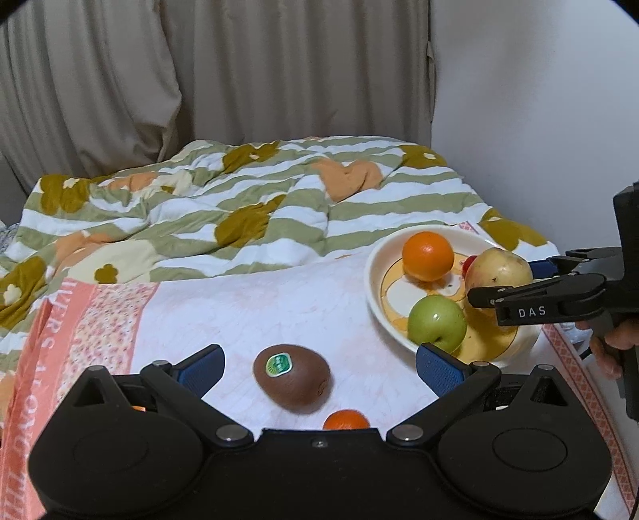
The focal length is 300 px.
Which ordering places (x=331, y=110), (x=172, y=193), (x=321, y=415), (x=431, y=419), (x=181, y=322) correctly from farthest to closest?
(x=331, y=110)
(x=172, y=193)
(x=181, y=322)
(x=321, y=415)
(x=431, y=419)

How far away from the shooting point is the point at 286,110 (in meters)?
1.18

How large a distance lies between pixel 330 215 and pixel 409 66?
92.7 centimetres

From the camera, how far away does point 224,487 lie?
44 mm

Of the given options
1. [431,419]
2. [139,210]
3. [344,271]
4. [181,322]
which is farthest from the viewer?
[139,210]

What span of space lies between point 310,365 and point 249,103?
4.174 ft

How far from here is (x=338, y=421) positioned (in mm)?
197

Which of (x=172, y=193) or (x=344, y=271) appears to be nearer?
(x=344, y=271)

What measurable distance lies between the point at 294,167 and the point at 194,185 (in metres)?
0.34

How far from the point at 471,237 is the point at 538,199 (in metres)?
0.63

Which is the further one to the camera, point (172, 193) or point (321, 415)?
point (172, 193)

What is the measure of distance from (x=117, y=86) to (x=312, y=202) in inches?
38.50

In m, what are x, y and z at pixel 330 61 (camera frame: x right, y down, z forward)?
(0.044, -0.933, 1.029)

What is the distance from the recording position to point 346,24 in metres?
0.90

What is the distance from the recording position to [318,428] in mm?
219

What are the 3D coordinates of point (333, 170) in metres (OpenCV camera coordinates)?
(0.039, -0.321, 0.840)

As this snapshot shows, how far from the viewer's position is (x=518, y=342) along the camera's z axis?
242 mm

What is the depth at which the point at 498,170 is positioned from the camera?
856 mm

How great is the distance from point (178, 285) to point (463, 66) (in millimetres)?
1180

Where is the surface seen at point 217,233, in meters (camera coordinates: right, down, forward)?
(-0.249, -0.110, 0.689)

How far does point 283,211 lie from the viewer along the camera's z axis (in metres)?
0.69

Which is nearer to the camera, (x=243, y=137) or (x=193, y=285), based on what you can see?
(x=193, y=285)

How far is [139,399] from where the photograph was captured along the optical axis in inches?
3.34
